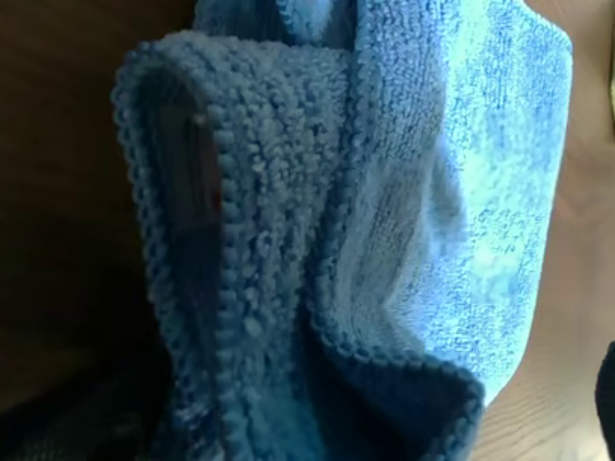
> what in-plane offset gets the end effector aligned with the blue cloth at (367, 70) in the wrist cam view
Measure in centimetres. Number only. Use signs: + is right and down.
0.0, -5.2
> Estimate depth: the blue cloth at (367, 70). Measure in centimetres. Number only.
8.9
